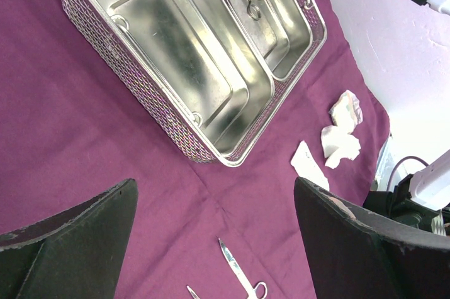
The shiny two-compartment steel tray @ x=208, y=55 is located 0.268 meters from the end effector's fingertips.
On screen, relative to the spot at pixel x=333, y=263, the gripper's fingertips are higher.
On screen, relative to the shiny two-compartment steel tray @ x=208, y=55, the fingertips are lower.
